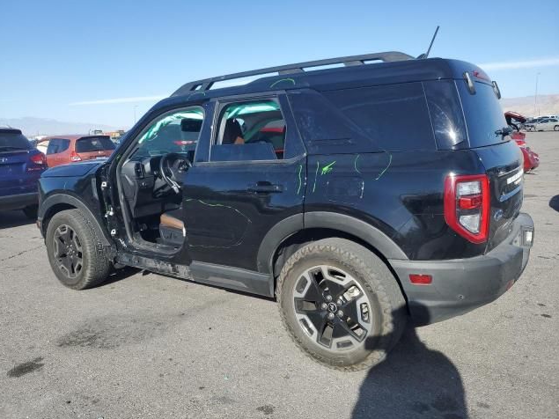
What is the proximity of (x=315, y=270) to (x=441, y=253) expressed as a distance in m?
0.82

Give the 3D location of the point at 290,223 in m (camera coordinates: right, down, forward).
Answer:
(0.07, 0.09, 2.90)

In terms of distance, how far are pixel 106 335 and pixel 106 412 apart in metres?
1.06

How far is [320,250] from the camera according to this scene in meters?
2.82

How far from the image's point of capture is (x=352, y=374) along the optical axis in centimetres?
284

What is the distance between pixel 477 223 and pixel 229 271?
5.90ft

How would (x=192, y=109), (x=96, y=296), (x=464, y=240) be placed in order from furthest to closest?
(x=96, y=296), (x=192, y=109), (x=464, y=240)

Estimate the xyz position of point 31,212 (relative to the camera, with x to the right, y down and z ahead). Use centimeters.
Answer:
(-512, 6, 886)

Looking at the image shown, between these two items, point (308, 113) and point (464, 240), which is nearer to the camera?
point (464, 240)

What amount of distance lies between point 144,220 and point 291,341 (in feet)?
7.40

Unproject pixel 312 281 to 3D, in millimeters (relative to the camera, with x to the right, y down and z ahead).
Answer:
(228, 487, 2918)

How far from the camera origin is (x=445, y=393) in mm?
2577

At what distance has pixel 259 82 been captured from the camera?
326 centimetres

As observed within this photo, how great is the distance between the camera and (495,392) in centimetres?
256

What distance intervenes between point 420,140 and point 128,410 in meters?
2.36

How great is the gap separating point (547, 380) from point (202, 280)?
249 centimetres

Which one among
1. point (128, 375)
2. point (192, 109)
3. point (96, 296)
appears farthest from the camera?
point (96, 296)

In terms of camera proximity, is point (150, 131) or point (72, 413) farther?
point (150, 131)

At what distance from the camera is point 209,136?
3.41 meters

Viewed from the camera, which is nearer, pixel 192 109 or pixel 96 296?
pixel 192 109

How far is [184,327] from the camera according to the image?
11.8 ft

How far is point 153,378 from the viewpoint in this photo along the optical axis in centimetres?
286

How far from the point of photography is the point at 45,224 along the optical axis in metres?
4.79
